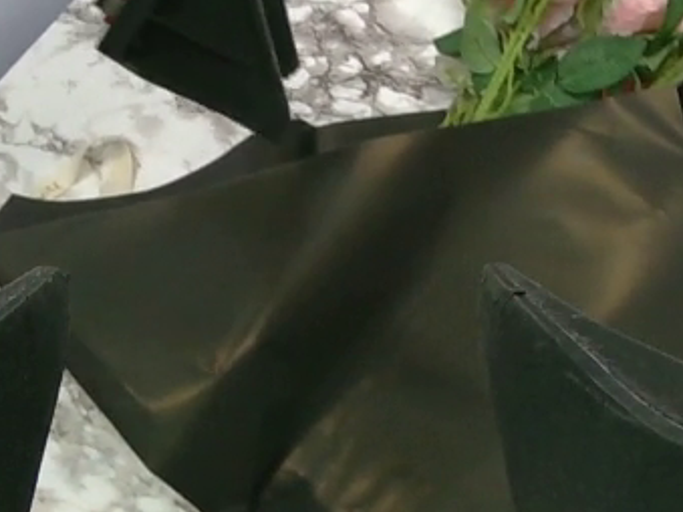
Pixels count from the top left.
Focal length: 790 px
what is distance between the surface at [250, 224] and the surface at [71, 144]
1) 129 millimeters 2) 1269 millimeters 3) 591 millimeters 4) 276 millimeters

4

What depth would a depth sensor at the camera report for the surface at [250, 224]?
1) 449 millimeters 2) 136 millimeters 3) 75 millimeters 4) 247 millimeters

1

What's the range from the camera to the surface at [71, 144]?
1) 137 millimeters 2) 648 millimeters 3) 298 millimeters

2

